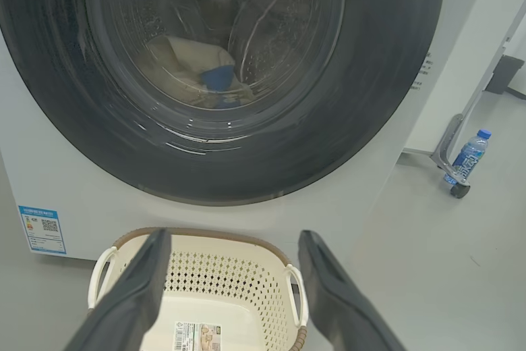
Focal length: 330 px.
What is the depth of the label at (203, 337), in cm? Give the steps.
True span ≈ 7.7 cm
Edges: (174, 337), (220, 338)
Span in pixels = √((220 − 174)² + (338 − 337)²) = 46 px
Distance = focal length × true span ÷ span in pixels = 330 × 7.7 ÷ 46 = 55.2 cm
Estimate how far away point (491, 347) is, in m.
0.63
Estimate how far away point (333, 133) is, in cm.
41.7
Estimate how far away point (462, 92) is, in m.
1.09
